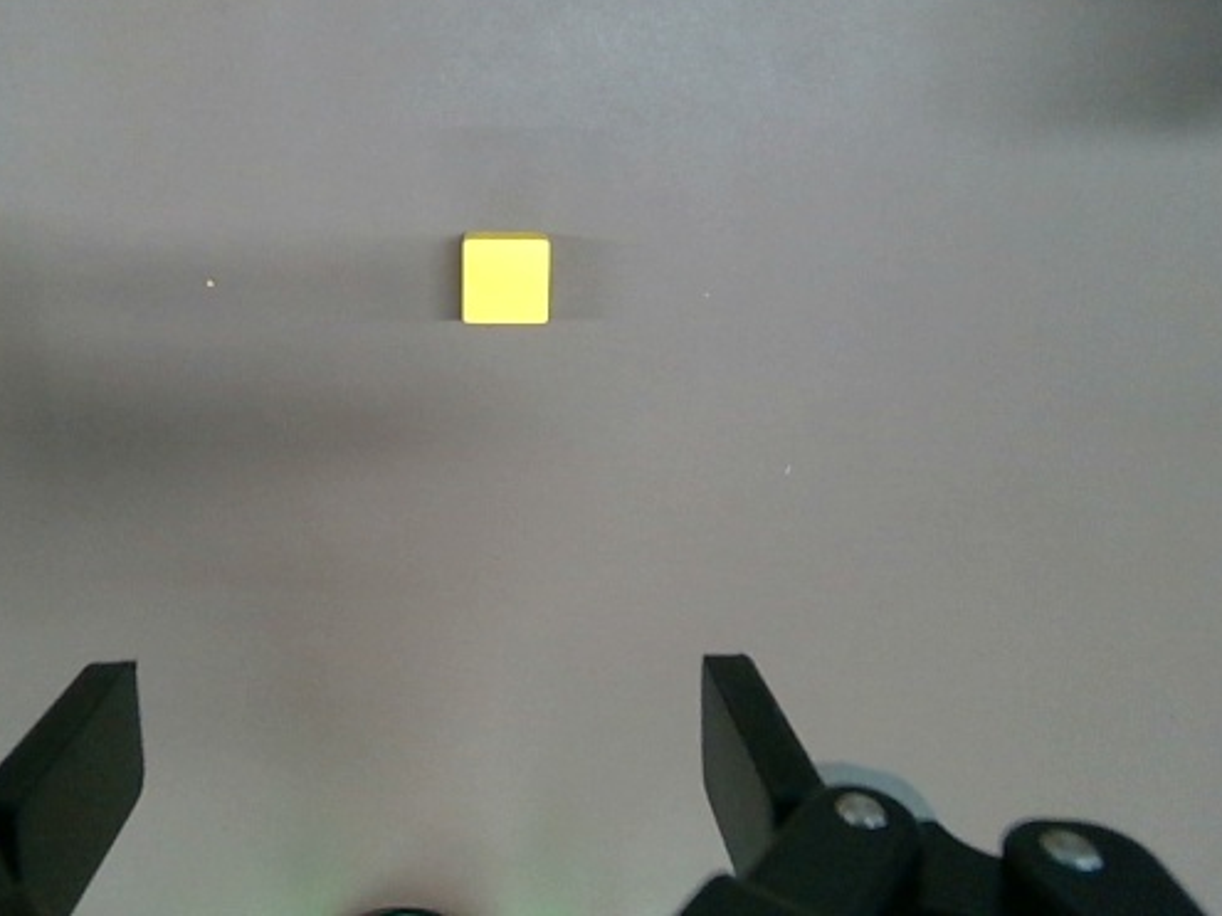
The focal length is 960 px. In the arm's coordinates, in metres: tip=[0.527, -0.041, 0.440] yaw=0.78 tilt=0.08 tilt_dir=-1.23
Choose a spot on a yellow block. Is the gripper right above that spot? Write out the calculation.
Yellow block: pixel (507, 277)
Going straight down, the gripper lands at: (482, 303)
Offset right in the picture ≈ 0.014 m
Offset up in the picture ≈ 0.014 m
Picture right, in the arm's axes = (cos(yaw), sin(yaw)) = (cos(0.78), sin(0.78)) = (0.711, 0.703)
Picture up, in the arm's axes = (-sin(yaw), cos(yaw)) = (-0.703, 0.711)
Move = offset right · picture right + offset up · picture up = 0.014 · (0.711, 0.703) + 0.014 · (-0.703, 0.711) = (0.000, 0.020) m
Goal = tip + move = (0.527, -0.041) + (0.000, 0.020) = (0.527, -0.021) m
Length of the move = √(0.000² + 0.020²) = 0.02000 m
Lined up (within 0.02 m)? 0.02000 ≥ 0.02, so no
